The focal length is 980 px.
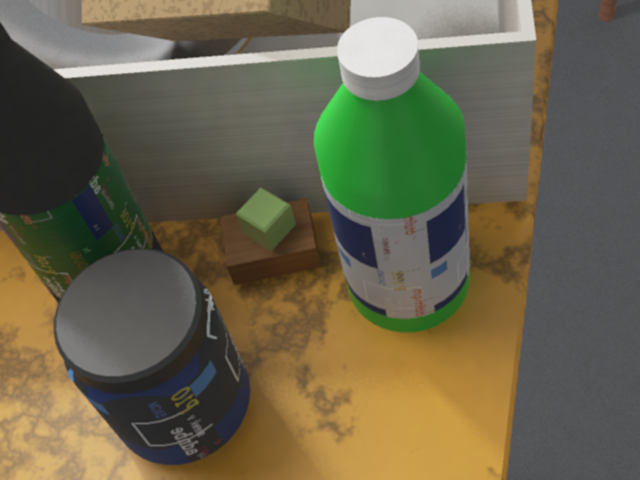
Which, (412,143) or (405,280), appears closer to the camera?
(412,143)

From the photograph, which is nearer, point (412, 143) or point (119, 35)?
point (412, 143)

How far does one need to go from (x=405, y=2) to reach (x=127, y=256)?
279mm

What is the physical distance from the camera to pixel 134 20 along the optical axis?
0.463 m

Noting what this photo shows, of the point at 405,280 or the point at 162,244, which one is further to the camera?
the point at 162,244

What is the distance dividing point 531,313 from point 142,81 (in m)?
1.132

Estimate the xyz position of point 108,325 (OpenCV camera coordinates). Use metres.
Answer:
(-0.087, 0.035, 0.402)

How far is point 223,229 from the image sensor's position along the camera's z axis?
20.20 inches

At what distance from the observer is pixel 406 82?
36.3 cm

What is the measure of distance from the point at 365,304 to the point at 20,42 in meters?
0.225

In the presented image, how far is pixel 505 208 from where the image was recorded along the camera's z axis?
0.518m

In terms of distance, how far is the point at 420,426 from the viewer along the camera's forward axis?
459 millimetres

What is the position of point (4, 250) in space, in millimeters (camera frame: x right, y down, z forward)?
(-178, 6, 551)

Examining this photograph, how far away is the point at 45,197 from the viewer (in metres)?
0.407

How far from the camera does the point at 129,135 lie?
0.482 m

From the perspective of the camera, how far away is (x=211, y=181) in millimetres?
512

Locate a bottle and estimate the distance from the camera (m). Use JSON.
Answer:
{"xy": [395, 181], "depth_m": 0.385}

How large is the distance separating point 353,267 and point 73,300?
127 mm
